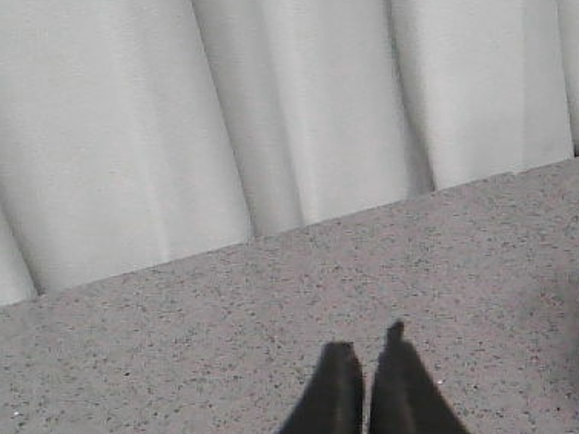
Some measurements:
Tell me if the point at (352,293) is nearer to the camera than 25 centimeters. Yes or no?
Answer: No
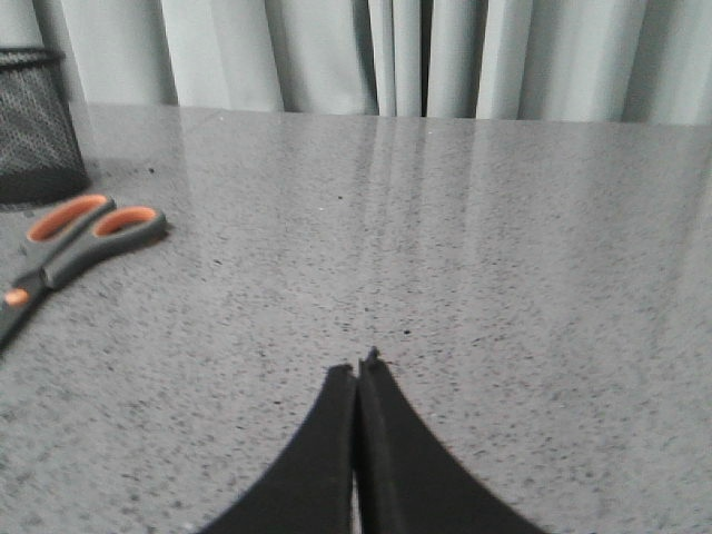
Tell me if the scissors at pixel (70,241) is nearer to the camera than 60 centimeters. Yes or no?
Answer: Yes
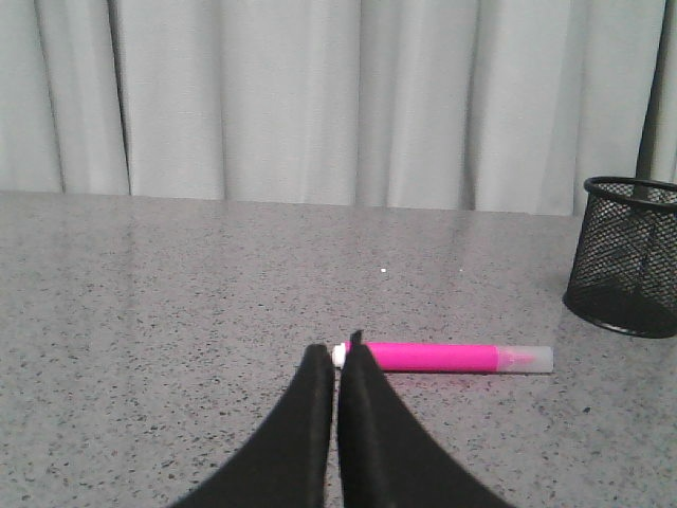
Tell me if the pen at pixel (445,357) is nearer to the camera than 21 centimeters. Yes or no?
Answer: No
